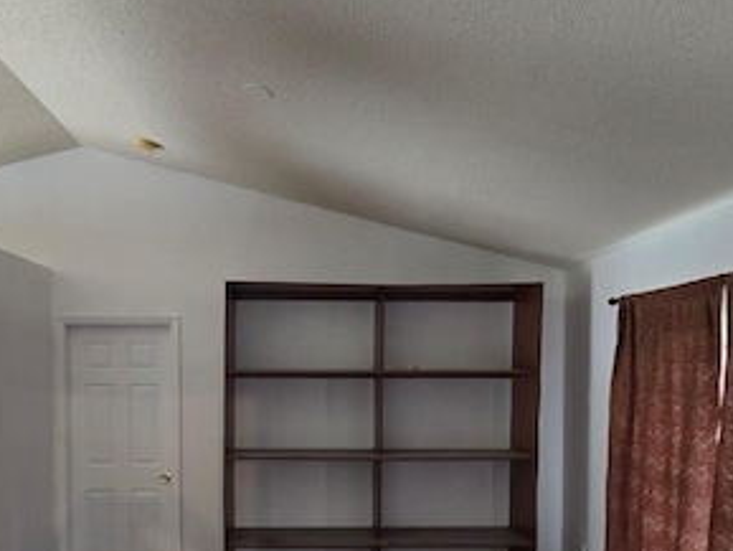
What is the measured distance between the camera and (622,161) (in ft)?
8.94

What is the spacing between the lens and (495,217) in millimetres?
3800

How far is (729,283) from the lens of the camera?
9.24ft

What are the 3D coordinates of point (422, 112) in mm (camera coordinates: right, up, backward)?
(186, 554, -2594)

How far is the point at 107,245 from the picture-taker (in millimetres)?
4426

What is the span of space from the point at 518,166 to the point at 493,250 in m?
1.76

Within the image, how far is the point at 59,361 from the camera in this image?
4.22 meters

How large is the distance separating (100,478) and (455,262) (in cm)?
284

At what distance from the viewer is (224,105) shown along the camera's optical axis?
120 inches

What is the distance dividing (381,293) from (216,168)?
4.25 feet

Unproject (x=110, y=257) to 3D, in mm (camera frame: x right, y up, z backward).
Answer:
(-1735, 93, -4414)

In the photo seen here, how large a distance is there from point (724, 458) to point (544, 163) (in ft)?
4.47

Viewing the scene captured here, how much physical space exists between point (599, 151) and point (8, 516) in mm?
3431

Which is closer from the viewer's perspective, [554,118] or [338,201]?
[554,118]

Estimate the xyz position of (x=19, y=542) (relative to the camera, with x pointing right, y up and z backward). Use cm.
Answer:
(-203, -154, -346)

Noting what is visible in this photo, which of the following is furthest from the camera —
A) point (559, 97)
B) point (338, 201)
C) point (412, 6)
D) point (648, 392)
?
point (338, 201)

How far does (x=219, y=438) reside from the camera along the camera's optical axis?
14.0 ft

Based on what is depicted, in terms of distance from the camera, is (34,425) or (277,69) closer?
(277,69)

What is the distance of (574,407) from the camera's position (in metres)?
4.42

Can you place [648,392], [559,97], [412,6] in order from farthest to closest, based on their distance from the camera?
1. [648,392]
2. [559,97]
3. [412,6]

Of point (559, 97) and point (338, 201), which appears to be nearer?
point (559, 97)

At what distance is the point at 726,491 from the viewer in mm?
2582

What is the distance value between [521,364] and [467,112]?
2.37 meters
